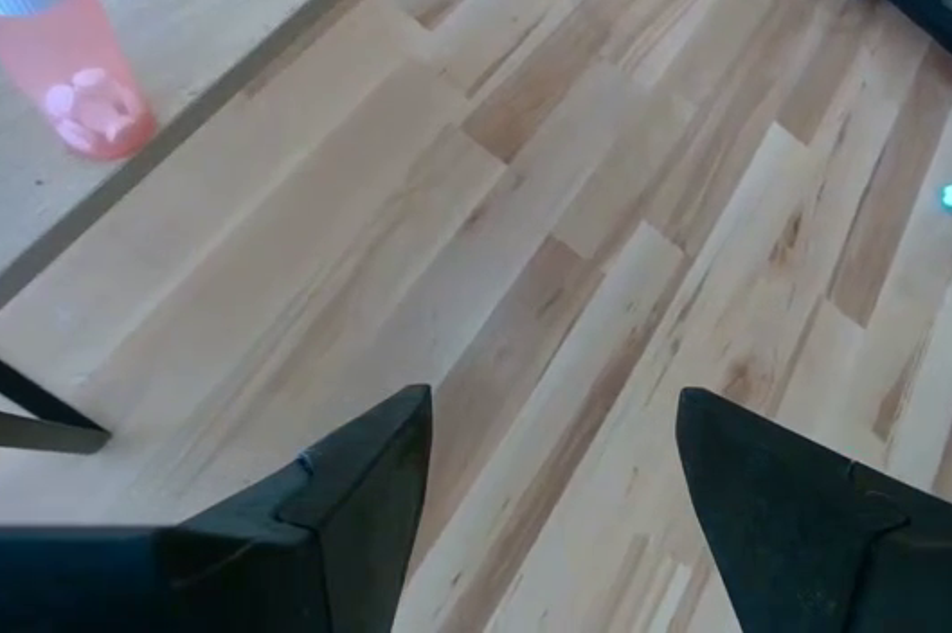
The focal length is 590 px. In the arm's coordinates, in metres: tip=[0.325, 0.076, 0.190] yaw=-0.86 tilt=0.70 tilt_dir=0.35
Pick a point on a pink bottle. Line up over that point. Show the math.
Pink bottle: pixel (44, 27)
Where the gripper would land: (421, 465)
Error right in the picture ≈ -0.103 m
Error up in the picture ≈ 0.074 m
Picture right, in the arm's axes = (cos(yaw), sin(yaw)) = (cos(-0.86), sin(-0.86)) = (0.652, -0.758)
Picture up, in the arm's axes = (-sin(yaw), cos(yaw)) = (0.758, 0.652)
Move = error right × picture right + error up × picture up = -0.103 × (0.652, -0.758) + 0.074 × (0.758, 0.652) = (-0.011, 0.126) m
Goal = tip + move = (0.325, 0.076) + (-0.011, 0.126) = (0.314, 0.202) m
Length of the move = √((-0.011)² + 0.126²) = 0.126 m
Already lined up (within 0.02 m)? 0.126 ≥ 0.02, so no
